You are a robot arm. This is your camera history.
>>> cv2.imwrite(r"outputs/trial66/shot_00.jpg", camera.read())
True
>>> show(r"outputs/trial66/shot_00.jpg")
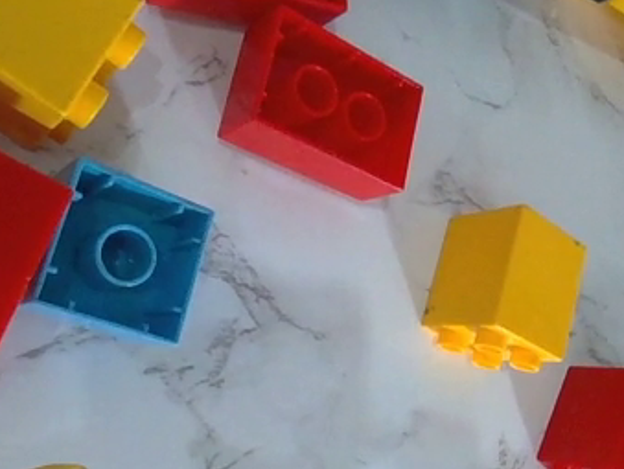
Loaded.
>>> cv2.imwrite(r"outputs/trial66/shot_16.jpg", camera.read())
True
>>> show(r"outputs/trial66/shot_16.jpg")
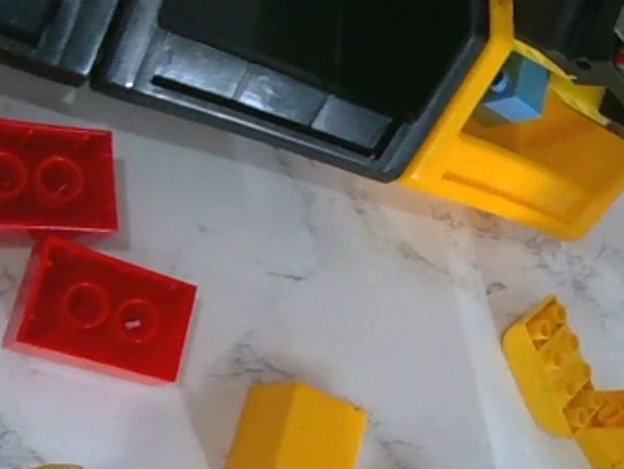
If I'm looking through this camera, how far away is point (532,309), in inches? Close to 13.3 in.
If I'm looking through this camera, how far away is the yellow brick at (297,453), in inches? About 9.1 in.
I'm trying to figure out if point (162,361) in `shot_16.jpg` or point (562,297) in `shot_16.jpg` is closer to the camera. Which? The closer one is point (162,361) in `shot_16.jpg`.
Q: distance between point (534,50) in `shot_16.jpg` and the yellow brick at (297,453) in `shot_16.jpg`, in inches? Around 6.8 in, point to point.
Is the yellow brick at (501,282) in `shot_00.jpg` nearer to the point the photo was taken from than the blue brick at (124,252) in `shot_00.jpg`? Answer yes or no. No.
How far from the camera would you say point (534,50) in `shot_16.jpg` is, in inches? 10.8 in, roughly.
